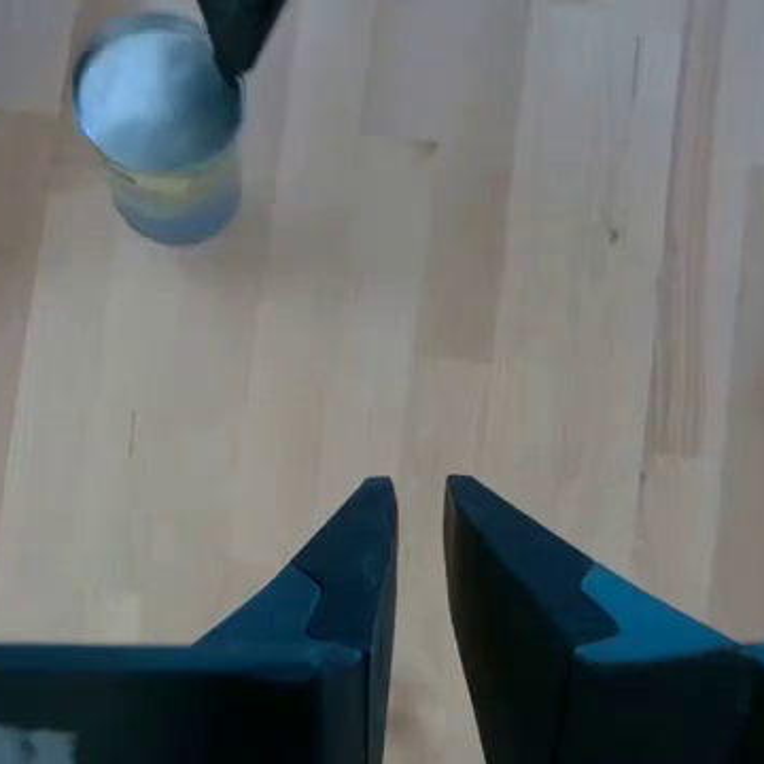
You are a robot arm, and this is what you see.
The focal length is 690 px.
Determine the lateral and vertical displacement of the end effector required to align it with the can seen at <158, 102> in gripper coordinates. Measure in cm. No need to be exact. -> 9 left, then 7 up
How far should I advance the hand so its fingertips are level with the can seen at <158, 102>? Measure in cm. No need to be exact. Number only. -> 20
